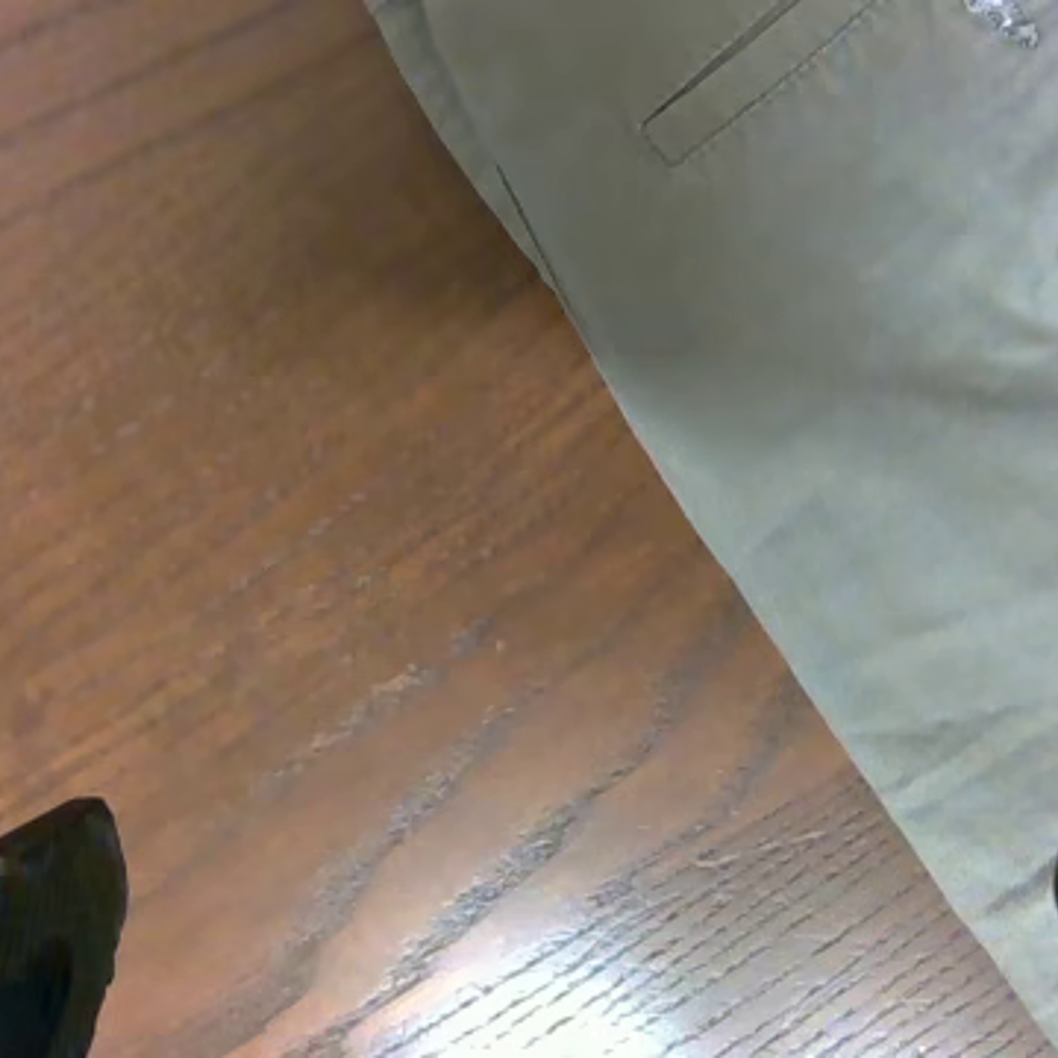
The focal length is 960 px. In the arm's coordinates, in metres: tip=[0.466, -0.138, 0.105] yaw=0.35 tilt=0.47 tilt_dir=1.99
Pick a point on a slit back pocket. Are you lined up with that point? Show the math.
Slit back pocket: at (703, 92)
Going straight down, the gripper lands at: (602, 709)
Gap right in the image ≈ 0.020 m
Gap up in the image ≈ 0.126 m
Image right, in the arm's axes = (cos(yaw), sin(yaw)) = (cos(0.35), sin(0.35)) = (0.939, 0.343)
Image up, in the arm's axes = (-sin(yaw), cos(yaw)) = (-0.343, 0.939)
Move = gap right × image right + gap up × image up = 0.020 × (0.939, 0.343) + 0.126 × (-0.343, 0.939) = (-0.024, 0.125) m
Target = tip + move = (0.466, -0.138) + (-0.024, 0.125) = (0.442, -0.013) m
Length of the move = √((-0.024)² + 0.125²) = 0.127 m
Lined up (within 0.02 m)? 0.127 ≥ 0.02, so no
